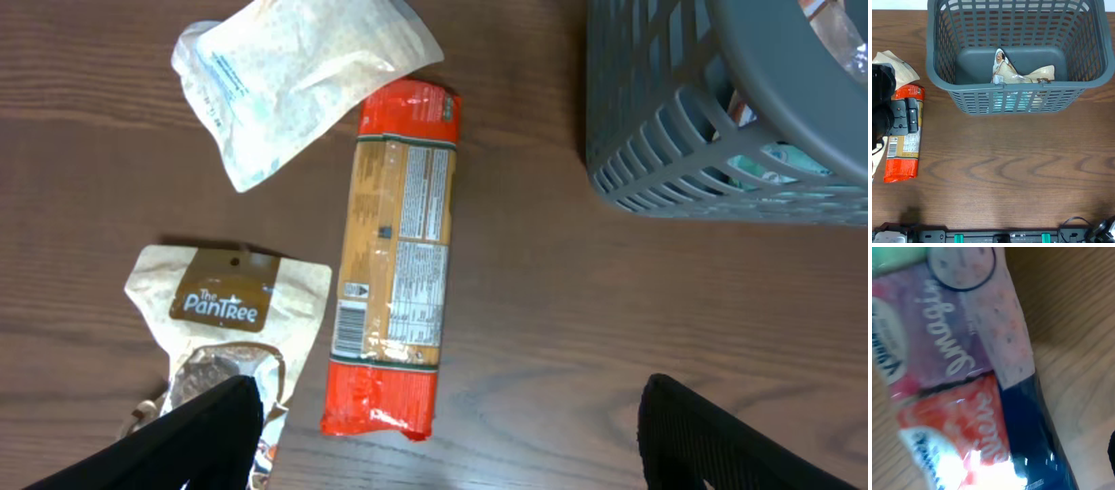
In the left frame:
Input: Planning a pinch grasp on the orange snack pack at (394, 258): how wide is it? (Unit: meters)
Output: Just about 0.086 m.
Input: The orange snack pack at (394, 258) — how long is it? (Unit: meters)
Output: Around 0.280 m, longest side.
